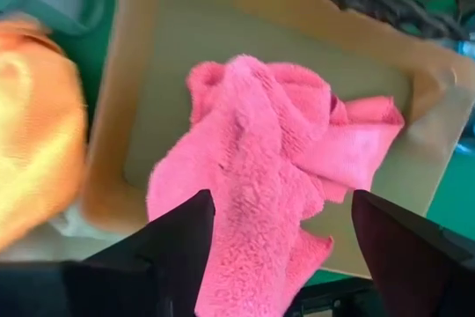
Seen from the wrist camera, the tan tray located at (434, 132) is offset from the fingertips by 14.0 centimeters to the right.
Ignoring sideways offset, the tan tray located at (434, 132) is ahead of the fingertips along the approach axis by 13.7 centimeters.
